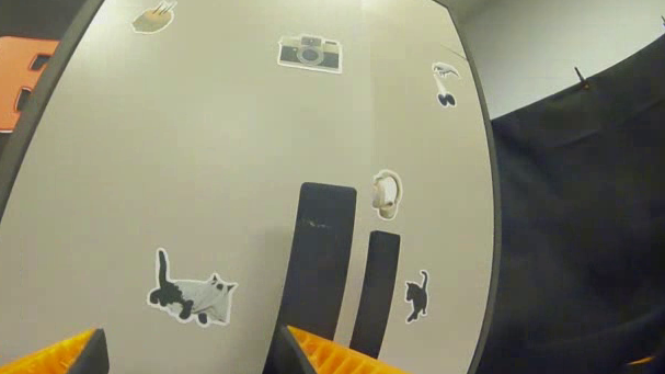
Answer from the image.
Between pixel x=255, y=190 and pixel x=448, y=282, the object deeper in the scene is pixel x=448, y=282.
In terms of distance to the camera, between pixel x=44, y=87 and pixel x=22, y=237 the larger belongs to pixel x=44, y=87.
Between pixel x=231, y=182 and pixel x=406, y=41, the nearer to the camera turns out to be pixel x=231, y=182.
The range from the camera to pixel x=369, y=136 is 32.2 cm.
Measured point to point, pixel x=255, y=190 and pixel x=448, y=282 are 22.5 cm apart.
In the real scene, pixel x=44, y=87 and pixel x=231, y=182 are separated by 17.8 cm, point to point.
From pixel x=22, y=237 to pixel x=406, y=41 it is 47.9 cm.
